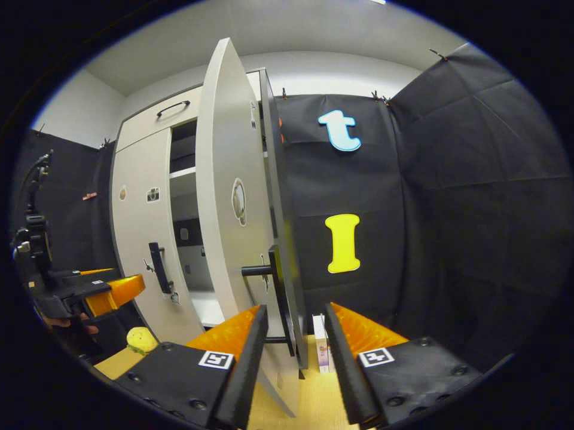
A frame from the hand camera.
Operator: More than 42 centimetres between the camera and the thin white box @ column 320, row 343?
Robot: Nope
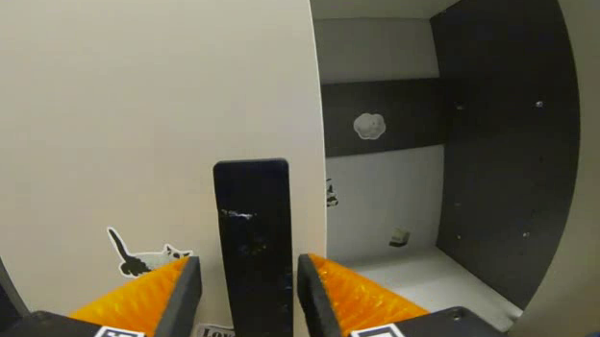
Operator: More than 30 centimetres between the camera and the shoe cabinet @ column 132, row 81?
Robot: Nope
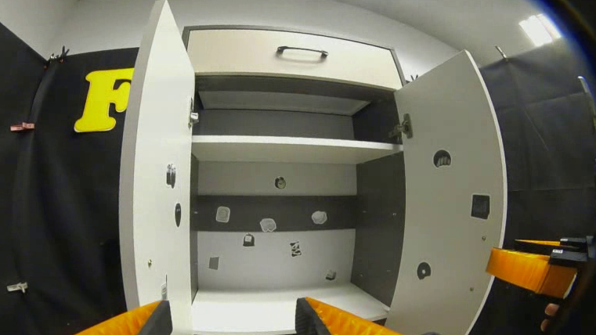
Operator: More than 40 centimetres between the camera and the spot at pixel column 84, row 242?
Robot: Yep
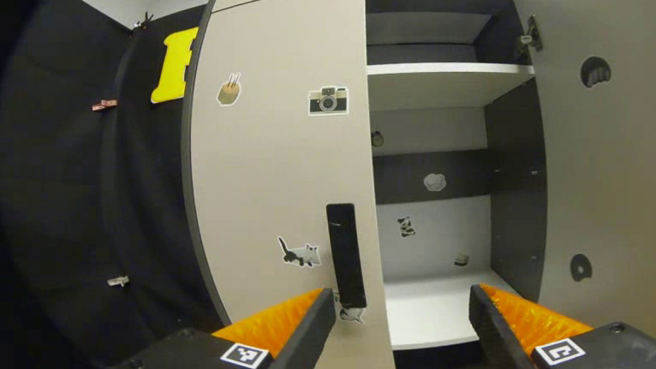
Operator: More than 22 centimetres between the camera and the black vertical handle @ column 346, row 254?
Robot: Yep
